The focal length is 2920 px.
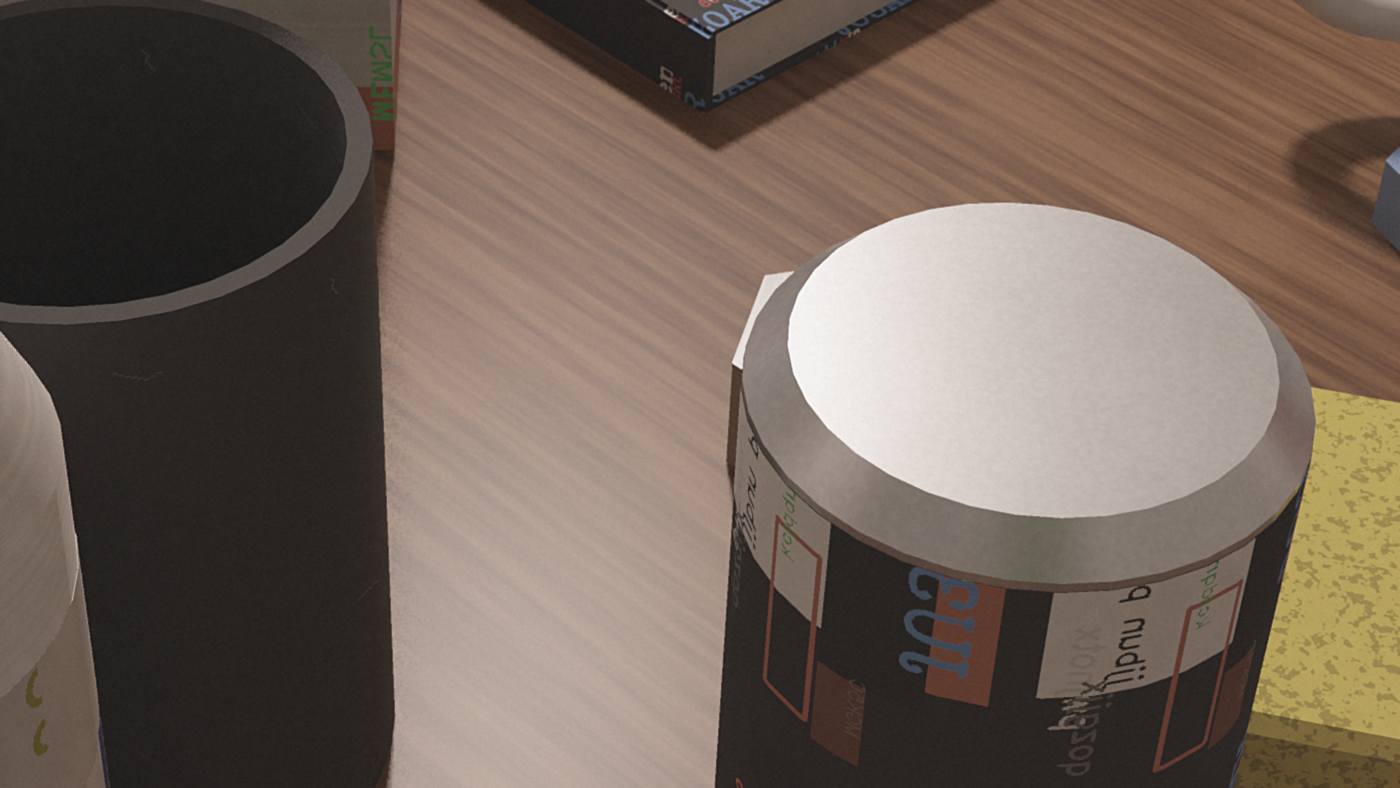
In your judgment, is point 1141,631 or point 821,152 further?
point 821,152

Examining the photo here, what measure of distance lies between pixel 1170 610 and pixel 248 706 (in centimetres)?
14.9

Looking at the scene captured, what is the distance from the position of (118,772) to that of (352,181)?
0.083 m

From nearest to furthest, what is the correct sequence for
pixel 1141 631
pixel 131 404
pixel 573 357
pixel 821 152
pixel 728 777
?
1. pixel 1141 631
2. pixel 728 777
3. pixel 131 404
4. pixel 573 357
5. pixel 821 152

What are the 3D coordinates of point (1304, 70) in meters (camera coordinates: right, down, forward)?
(0.113, -0.060, 0.545)

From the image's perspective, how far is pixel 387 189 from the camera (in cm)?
50.5

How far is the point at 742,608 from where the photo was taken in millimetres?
279

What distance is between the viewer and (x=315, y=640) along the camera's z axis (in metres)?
0.369

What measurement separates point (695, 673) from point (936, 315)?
0.158 m

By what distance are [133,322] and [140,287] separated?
77mm

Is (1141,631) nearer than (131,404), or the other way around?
(1141,631)

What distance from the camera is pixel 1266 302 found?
491 mm

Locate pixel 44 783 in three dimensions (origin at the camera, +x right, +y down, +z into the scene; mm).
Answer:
(-67, 40, 298)

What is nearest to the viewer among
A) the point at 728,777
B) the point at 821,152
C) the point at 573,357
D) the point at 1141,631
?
the point at 1141,631

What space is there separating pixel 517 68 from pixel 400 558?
130 mm

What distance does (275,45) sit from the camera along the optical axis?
0.363 meters

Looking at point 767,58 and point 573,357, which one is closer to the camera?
point 573,357

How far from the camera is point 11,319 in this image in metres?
0.320

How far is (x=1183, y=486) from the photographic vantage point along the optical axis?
255 mm

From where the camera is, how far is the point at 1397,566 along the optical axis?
384 mm

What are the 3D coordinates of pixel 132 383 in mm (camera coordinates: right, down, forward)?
(-63, -1, 326)

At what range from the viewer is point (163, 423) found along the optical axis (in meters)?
0.332

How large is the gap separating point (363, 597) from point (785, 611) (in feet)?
0.394
